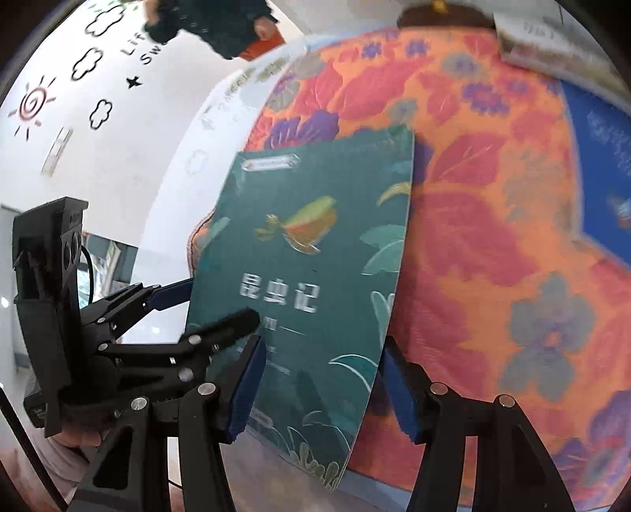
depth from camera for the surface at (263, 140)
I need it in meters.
approx. 0.220 m
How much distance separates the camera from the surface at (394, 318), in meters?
approx. 0.122 m
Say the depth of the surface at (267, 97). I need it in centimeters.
approx. 25.3 cm
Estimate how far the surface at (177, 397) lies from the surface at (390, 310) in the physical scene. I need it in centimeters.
approx. 10.9 cm
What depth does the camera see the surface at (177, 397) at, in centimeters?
approx. 8.7 cm
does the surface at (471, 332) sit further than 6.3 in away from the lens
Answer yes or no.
no
